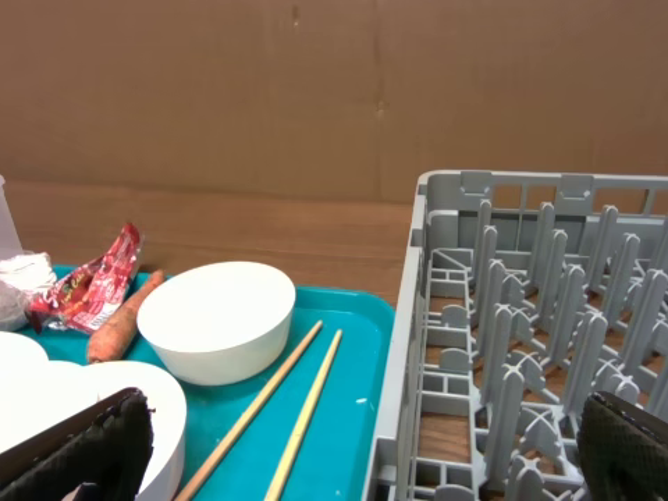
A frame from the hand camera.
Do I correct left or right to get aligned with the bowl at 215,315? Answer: left
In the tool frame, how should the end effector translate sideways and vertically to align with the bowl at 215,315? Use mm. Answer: left 129 mm, down 141 mm
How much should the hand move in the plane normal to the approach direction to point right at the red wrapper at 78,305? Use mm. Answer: left 262 mm, down 146 mm
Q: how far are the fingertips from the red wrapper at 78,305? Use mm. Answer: 408 mm
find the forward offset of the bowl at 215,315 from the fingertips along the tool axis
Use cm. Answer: 25.5 cm
